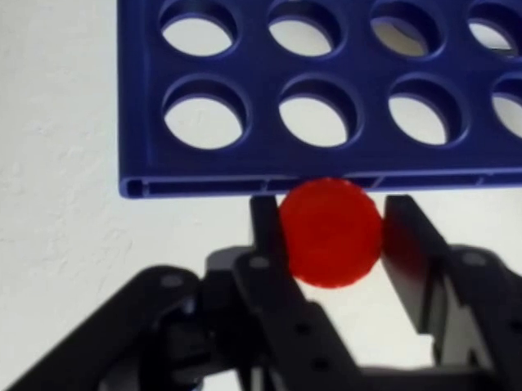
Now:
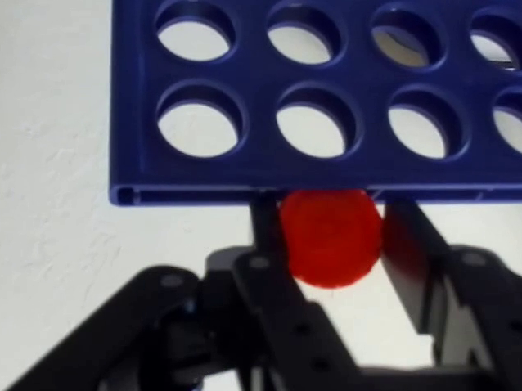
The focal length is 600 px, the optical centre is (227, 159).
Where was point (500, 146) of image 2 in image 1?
[499, 131]
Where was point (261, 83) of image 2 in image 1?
[263, 76]
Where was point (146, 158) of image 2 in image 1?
[153, 151]
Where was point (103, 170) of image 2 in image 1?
[113, 165]
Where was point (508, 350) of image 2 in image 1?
on the gripper
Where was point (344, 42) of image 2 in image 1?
[344, 33]
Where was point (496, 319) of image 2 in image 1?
on the gripper
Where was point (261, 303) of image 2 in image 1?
on the gripper
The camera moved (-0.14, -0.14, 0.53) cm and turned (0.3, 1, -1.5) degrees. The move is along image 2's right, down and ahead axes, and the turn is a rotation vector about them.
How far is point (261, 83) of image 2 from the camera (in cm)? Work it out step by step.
Match in image 1: (263, 76)
Lens distortion: small
With the camera's turn undone = (263, 76) rotated by (-0.3, -1, 1.5) degrees = (255, 80)
Parallax in x = 255 − 261 = -6 px, too small to triangulate
Depth ≈ 18.0 cm
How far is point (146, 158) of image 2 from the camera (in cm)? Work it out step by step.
Match in image 1: (153, 151)
Lens distortion: small
With the camera's turn undone = (153, 151) rotated by (-0.3, -1, 1.5) degrees = (143, 152)
Parallax in y = 152 − 158 = -6 px, too small to triangulate
Depth ≈ 16.2 cm
